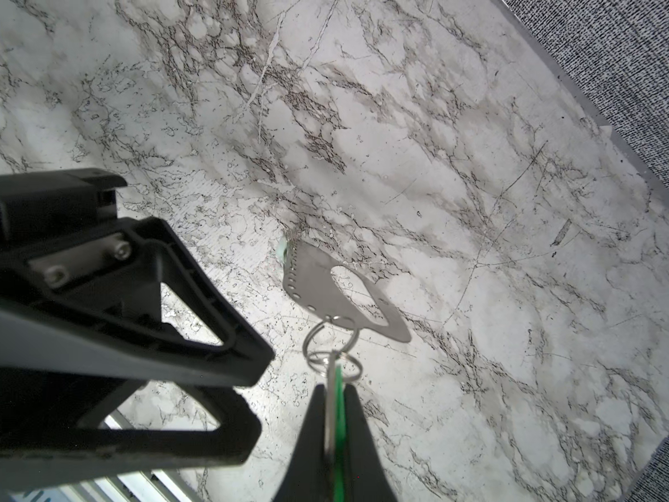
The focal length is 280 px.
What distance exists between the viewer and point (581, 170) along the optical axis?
391 mm

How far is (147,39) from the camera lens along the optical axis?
1.148 feet

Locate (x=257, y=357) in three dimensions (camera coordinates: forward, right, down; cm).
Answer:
(9.4, -2.5, 3.3)

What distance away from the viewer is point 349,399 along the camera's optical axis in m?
0.085

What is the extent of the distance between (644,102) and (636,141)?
5.7 cm

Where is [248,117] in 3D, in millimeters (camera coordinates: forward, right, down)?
(357, -111, -161)

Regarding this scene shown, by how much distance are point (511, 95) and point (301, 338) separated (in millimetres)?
424

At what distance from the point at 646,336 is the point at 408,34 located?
1.692 ft

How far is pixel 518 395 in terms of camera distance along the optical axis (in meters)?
0.377

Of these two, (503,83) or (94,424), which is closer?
(94,424)

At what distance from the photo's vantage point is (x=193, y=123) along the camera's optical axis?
0.352m

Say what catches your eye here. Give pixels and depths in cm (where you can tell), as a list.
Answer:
- keyring (309,274)
- green tag (338,377): 9.4 cm

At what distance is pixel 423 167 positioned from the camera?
0.373 m

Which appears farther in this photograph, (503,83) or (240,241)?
(503,83)

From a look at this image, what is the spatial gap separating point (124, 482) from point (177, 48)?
495 mm

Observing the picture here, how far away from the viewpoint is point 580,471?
0.382 meters

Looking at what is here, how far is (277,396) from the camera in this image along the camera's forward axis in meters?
0.353
